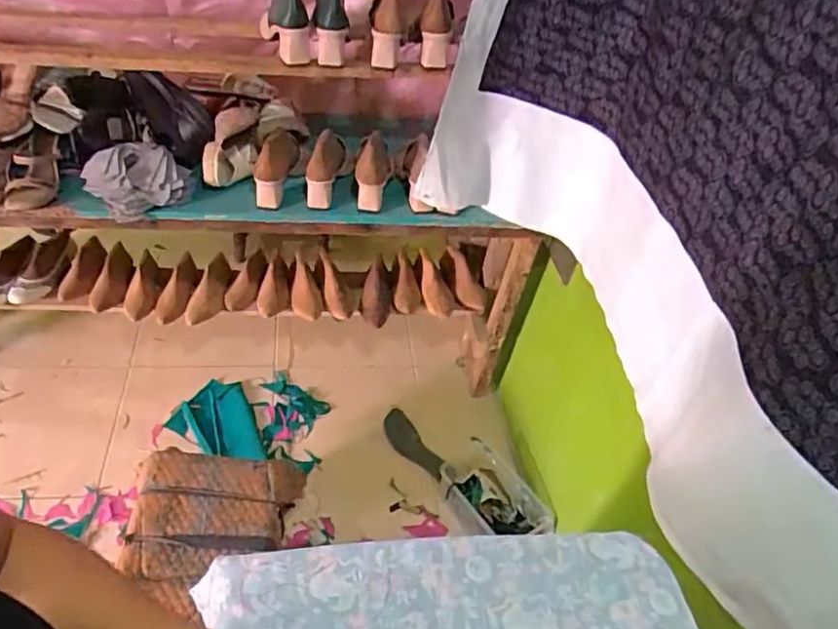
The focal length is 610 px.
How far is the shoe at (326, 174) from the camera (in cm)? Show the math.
Edges: (333, 132), (309, 209)
Actual size parallel to the image plane: about 16.6 cm
Apparent size = sqrt((333 - 309)^2 + (209 - 132)^2) = 81 px
Distance from the camera = focal length * actual size / apparent size = 610 * 16.6 / 81 = 125.0 cm
